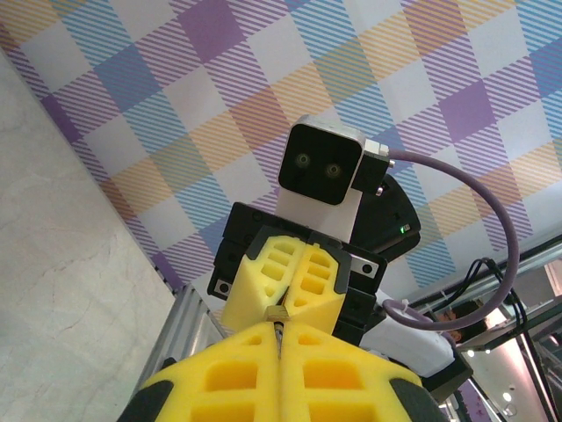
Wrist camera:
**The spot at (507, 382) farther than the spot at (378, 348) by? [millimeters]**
4292mm

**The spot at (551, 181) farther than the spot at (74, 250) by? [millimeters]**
238mm

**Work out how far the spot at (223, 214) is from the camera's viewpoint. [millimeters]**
694mm

